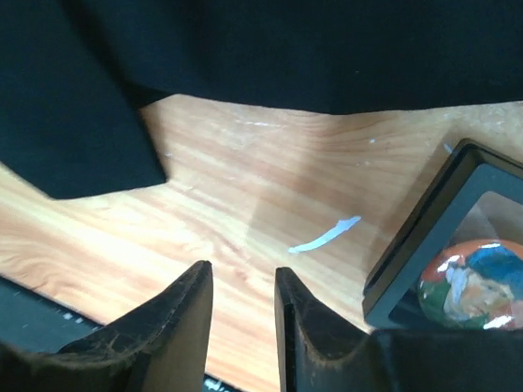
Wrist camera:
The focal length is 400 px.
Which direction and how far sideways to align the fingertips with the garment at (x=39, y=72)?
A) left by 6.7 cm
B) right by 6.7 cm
A)
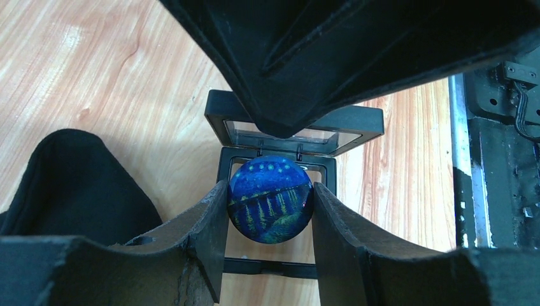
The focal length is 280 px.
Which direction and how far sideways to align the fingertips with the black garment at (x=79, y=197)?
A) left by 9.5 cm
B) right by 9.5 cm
A)
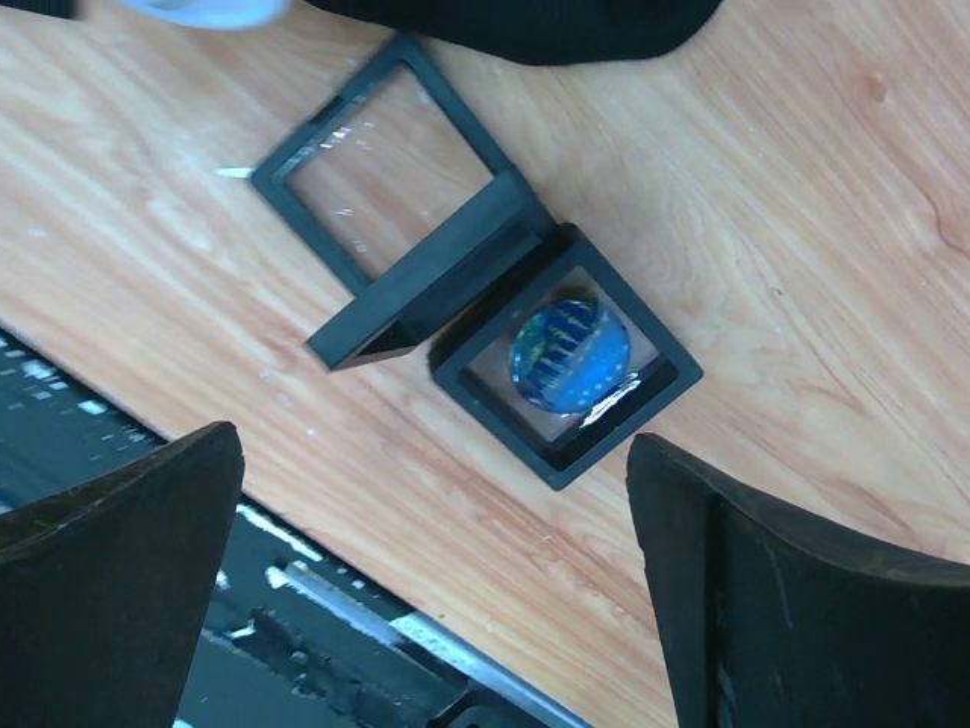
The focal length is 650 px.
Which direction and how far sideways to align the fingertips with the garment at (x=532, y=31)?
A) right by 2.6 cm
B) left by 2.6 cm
A)
